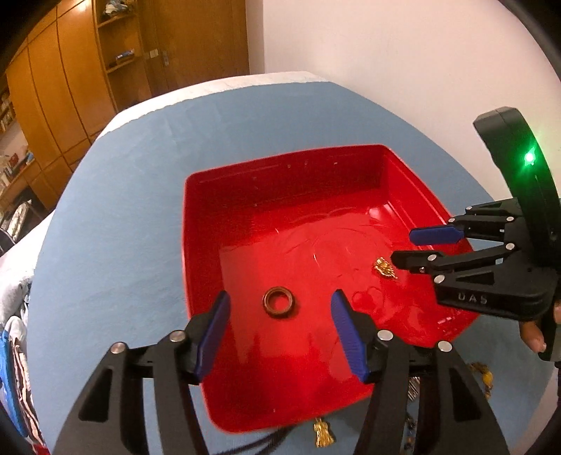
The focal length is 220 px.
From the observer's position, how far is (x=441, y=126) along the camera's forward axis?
0.416 m

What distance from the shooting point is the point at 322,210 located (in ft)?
0.864

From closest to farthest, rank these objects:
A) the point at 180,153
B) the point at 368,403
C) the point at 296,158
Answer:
the point at 368,403 < the point at 296,158 < the point at 180,153

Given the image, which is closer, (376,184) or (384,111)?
(376,184)

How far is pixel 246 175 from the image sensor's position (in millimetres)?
227

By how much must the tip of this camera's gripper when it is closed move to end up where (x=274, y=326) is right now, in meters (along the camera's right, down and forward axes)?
(-0.005, 0.045, 0.052)

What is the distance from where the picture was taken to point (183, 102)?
579 millimetres

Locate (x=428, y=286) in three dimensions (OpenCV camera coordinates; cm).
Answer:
(17.0, 5.6, 19.8)

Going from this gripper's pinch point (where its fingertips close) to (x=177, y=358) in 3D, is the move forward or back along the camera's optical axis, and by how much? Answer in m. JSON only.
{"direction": "back", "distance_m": 0.068}

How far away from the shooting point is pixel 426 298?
190 millimetres

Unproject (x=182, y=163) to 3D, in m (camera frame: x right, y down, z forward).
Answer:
(-0.170, -0.129, 0.332)

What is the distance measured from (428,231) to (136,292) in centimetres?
30.8

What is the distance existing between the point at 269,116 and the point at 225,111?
124 millimetres

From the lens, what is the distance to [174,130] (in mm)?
426

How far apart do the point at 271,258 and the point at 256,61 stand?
7.264 feet

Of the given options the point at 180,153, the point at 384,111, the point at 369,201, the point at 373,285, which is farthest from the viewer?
the point at 384,111

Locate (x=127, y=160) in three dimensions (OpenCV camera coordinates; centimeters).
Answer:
(-33.6, -17.1, 36.4)

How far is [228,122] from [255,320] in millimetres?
423

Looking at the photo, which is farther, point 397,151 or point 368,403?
point 397,151

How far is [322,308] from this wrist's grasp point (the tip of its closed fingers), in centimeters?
8.1

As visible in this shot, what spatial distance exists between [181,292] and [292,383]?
139 millimetres

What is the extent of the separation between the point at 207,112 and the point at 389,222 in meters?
0.516

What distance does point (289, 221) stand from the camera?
25.4 centimetres

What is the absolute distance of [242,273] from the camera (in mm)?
214

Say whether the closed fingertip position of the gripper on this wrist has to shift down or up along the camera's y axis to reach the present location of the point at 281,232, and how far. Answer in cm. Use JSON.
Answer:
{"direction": "up", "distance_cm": 4.0}

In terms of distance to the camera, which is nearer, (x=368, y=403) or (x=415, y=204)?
(x=368, y=403)

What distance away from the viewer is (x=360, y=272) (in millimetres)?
213
